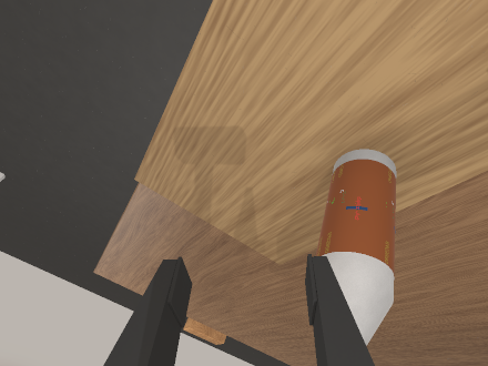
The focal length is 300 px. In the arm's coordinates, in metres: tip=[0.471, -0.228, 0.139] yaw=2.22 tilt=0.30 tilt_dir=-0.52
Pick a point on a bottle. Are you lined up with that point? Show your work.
Bottle: pixel (362, 234)
Spot straight below the gripper: (330, 27)
Error right in the picture ≈ 0.053 m
Error up in the picture ≈ -0.107 m
Picture right, in the arm's axes = (cos(yaw), sin(yaw)) = (cos(2.22), sin(2.22)) = (-0.605, 0.797)
Picture up, in the arm's axes = (-sin(yaw), cos(yaw)) = (-0.797, -0.605)
Move = error right * picture right + error up * picture up = 0.053 * (-0.605, 0.797) + (-0.107) * (-0.797, -0.605) = (0.053, 0.107) m
New position = tip + move = (0.471, -0.228) + (0.053, 0.107) = (0.524, -0.121) m
Distance to move = sqrt(0.053^2 + 0.107^2) = 0.119 m
Lined up (within 0.02 m)? 0.119 >= 0.02, so no
